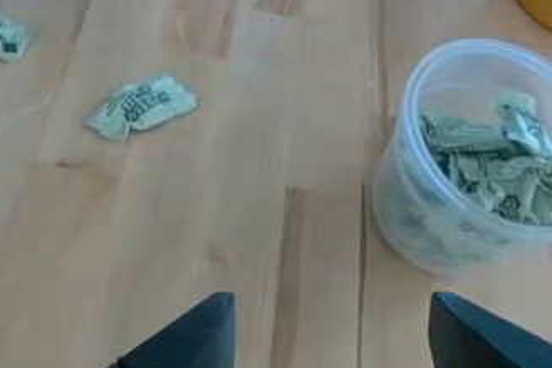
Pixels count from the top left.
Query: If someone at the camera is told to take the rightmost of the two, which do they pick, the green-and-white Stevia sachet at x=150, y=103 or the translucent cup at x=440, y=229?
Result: The translucent cup
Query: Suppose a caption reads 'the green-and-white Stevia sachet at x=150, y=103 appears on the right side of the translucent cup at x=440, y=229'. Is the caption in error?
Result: Yes
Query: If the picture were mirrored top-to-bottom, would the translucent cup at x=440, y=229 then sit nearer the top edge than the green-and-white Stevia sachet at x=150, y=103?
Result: Yes
